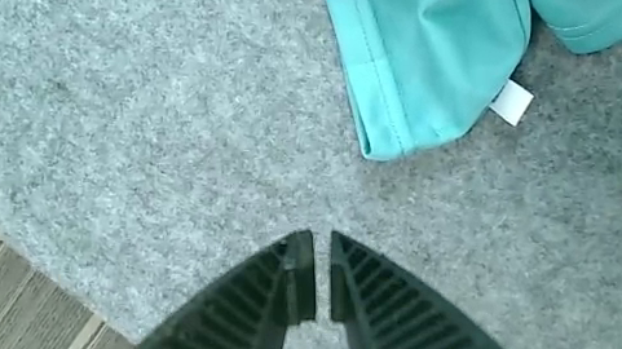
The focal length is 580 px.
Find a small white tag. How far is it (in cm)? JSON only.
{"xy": [512, 101], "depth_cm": 22.2}
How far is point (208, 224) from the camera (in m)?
0.261
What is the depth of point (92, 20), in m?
0.255
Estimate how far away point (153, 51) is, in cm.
25.3
